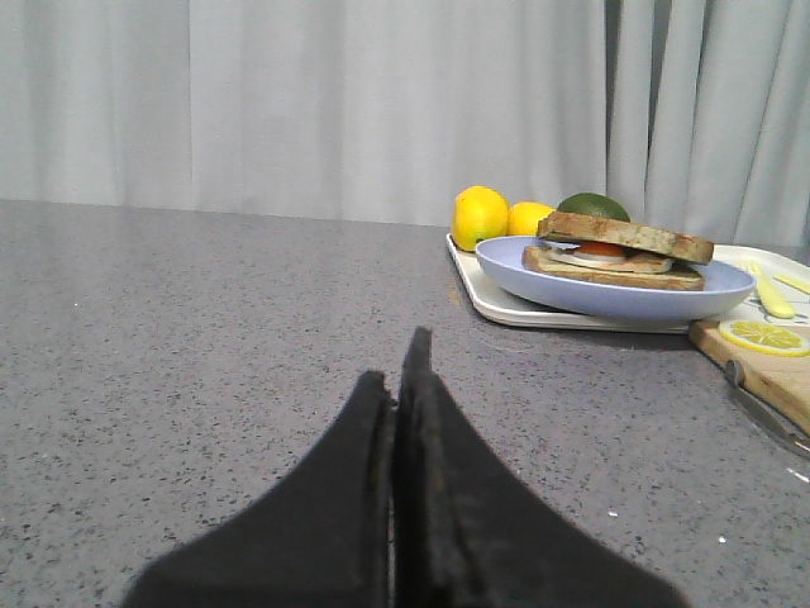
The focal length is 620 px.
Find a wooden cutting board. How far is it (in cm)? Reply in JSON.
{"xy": [777, 379], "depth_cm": 37.1}
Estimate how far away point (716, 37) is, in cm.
75.0
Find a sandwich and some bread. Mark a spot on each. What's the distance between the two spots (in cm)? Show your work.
Sandwich: at (586, 247), depth ≈ 52.9 cm
Bread: at (561, 227), depth ≈ 51.0 cm
Offset across the image ≈ 3.1 cm
Depth offset = 52.9 − 51.0 = 1.9 cm
Total distance = √(offset across the image² + depth offset²) = √(3.1² + 1.9²) = 3.6 cm
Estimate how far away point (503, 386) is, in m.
0.371
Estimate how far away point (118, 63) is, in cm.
70.7
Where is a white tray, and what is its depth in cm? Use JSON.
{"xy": [501, 307], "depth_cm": 50.4}
